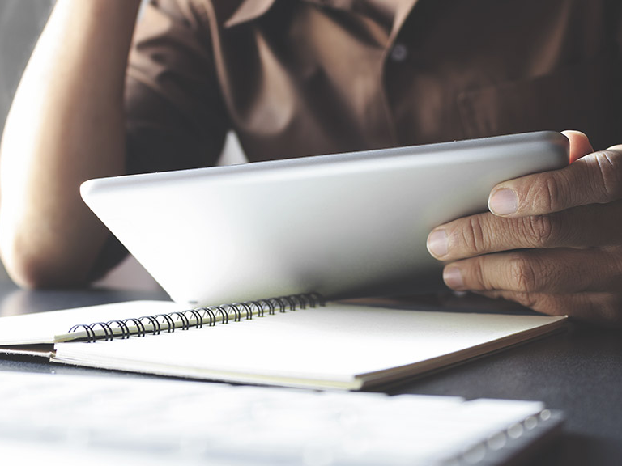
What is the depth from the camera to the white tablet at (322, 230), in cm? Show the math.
Opposite edges: (83, 202), (567, 150)
Physical span across the line of sight ≈ 31.9 cm
Span in the image = √((567 - 83)² + (202 - 150)²) = 487 px
Focal length ≈ 670 px
Depth = focal length × physical span / span in the image = 670 × 31.9 / 487 = 43.9 cm
